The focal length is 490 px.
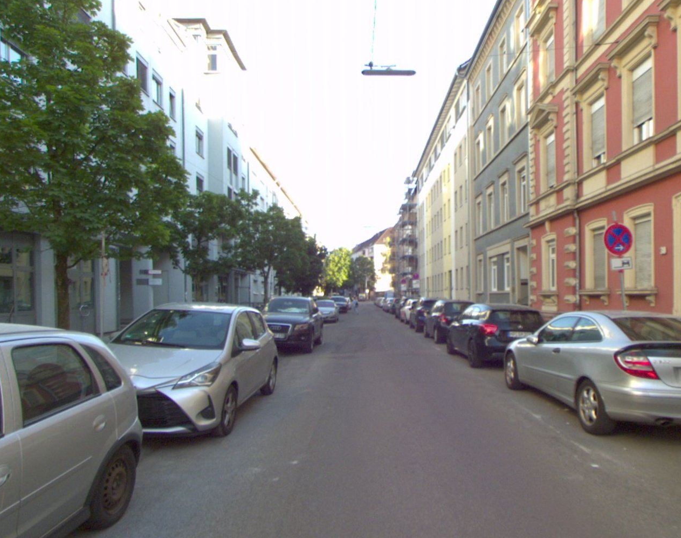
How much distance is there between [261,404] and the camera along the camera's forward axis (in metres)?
8.19

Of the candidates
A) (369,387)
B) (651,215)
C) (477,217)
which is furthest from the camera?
(477,217)

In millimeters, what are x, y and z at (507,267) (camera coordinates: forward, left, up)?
(23470, -8355, 30)

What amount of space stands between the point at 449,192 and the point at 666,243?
27.5 meters

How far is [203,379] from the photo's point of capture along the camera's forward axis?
5.39m

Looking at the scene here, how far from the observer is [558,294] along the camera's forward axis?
52.5ft

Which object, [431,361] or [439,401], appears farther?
[431,361]

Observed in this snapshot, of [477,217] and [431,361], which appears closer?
[431,361]

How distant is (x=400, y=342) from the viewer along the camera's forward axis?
17513mm

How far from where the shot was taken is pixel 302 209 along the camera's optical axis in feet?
256

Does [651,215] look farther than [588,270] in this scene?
No

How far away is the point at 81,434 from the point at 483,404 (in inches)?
232

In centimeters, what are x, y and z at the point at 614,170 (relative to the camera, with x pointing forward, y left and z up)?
(1277, -744, 265)

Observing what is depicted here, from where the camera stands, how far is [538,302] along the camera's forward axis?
17.9 metres

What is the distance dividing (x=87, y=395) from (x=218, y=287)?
3122 centimetres

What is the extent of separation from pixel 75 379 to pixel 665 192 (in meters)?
11.8

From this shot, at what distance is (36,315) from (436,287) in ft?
113

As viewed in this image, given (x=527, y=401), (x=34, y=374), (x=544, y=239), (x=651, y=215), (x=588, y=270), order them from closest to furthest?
(x=34, y=374) → (x=527, y=401) → (x=651, y=215) → (x=588, y=270) → (x=544, y=239)

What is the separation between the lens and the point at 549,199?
16720 millimetres

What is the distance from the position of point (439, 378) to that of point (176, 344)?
518 cm

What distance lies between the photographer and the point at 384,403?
24.9 ft

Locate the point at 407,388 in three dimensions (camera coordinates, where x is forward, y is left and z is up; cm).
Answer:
(870, -127, -219)

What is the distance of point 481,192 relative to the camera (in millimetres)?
27365
